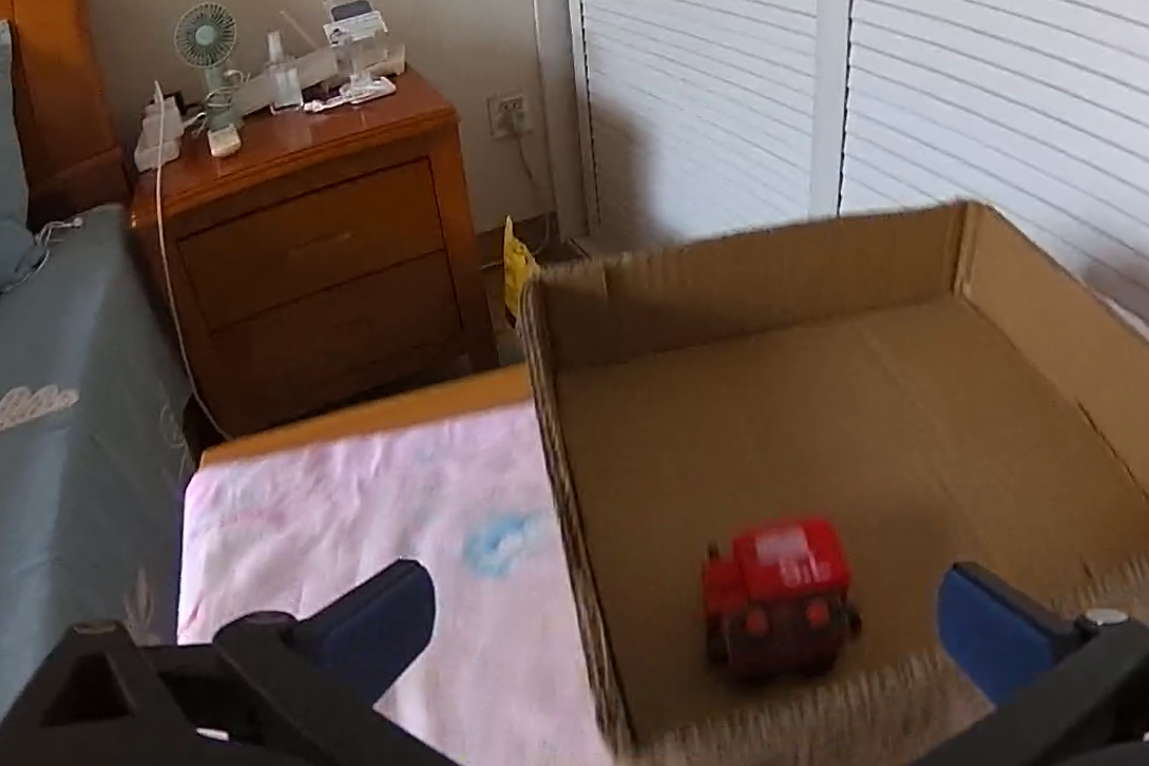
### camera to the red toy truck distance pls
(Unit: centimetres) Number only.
25.2

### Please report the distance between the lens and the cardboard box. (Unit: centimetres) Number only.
38.8

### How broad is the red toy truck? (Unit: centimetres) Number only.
4.9

